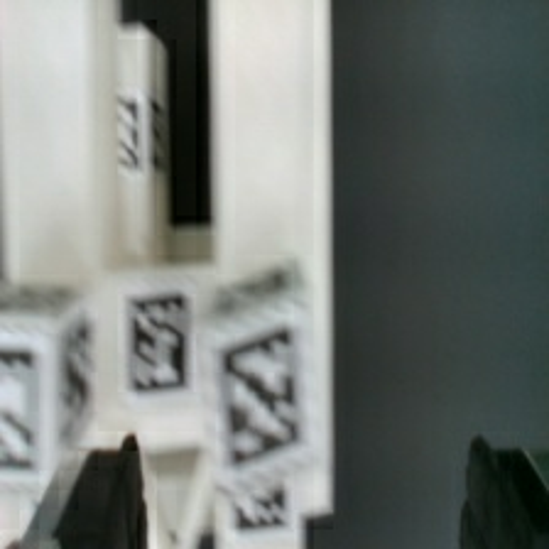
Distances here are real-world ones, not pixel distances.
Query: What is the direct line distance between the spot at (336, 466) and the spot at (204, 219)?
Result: 12.3 centimetres
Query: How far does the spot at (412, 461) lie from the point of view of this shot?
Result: 25.7 centimetres
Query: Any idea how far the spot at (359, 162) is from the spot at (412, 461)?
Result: 11.8 centimetres
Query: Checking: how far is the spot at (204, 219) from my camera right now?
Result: 22.6 centimetres
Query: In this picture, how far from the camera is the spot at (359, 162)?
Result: 23.1 centimetres
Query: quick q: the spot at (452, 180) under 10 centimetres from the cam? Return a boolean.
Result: false
